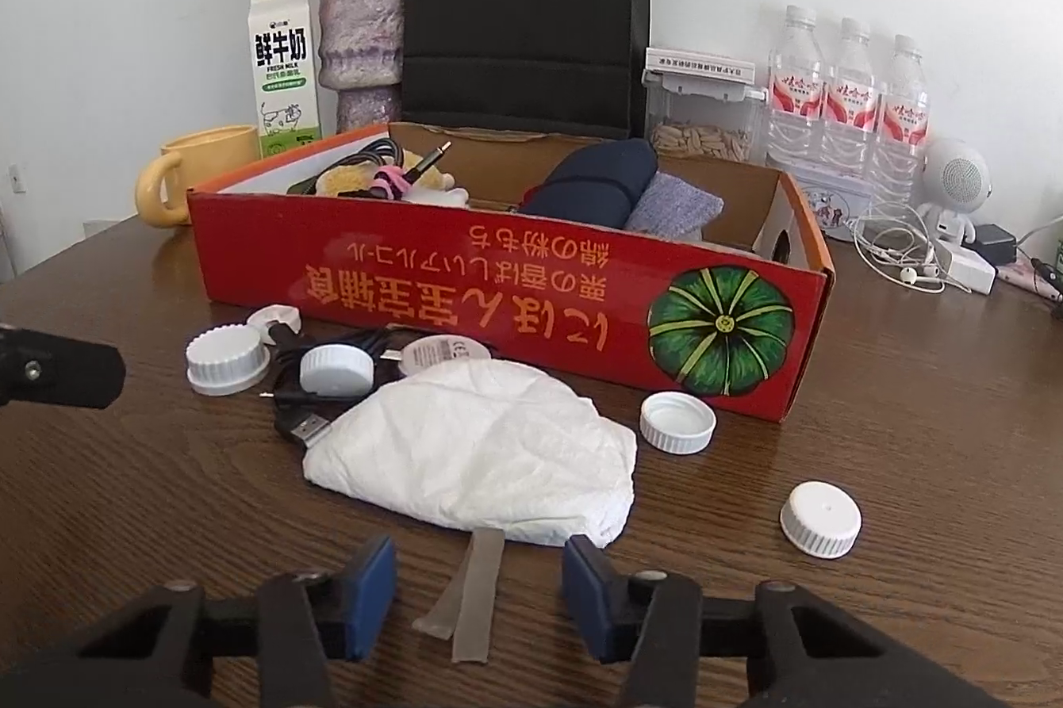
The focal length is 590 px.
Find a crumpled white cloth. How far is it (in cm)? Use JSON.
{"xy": [480, 456], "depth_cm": 20.1}
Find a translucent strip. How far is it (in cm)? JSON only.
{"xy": [472, 591], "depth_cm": 16.2}
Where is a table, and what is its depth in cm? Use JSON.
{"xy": [83, 551], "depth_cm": 17.1}
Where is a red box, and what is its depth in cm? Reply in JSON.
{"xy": [512, 305], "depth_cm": 25.2}
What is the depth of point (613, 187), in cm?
31.3
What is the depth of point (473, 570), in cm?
16.8
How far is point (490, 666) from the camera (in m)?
0.15
